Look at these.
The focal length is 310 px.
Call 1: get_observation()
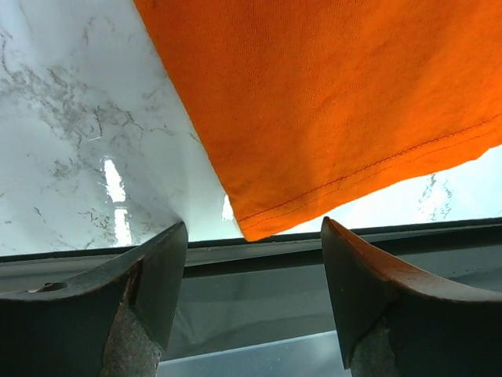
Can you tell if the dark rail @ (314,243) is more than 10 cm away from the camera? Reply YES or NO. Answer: YES
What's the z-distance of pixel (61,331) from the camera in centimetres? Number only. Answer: 5.5
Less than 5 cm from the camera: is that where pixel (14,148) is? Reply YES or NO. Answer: NO
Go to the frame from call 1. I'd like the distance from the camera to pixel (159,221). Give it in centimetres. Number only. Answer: 14.3
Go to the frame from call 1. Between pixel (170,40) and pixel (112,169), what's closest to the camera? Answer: pixel (170,40)
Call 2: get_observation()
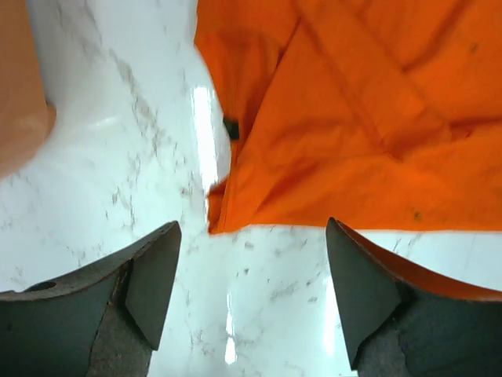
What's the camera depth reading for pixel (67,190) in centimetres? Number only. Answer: 30.0
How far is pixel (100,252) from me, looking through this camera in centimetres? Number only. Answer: 32.9
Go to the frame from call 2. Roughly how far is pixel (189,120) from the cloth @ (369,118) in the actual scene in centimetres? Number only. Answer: 15.5
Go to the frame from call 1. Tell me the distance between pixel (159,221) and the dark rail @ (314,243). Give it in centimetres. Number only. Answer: 9.7
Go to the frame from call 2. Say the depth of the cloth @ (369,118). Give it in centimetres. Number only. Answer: 26.3
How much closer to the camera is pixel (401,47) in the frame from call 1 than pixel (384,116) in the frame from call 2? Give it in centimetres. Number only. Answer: 15.4
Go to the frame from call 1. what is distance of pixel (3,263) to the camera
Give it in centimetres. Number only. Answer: 13.8
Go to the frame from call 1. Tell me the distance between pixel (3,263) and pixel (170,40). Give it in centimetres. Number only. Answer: 12.7
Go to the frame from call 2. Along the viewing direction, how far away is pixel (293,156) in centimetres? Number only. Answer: 27.1
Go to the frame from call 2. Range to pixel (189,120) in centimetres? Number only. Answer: 27.1
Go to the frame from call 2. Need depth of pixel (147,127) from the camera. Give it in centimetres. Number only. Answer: 27.4
